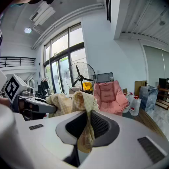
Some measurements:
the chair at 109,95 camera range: 1.14m
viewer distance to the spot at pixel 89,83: 1.91m
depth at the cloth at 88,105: 0.11m
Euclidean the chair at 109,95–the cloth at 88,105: 1.23m
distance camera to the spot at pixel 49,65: 3.14m
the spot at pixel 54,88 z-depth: 3.19m
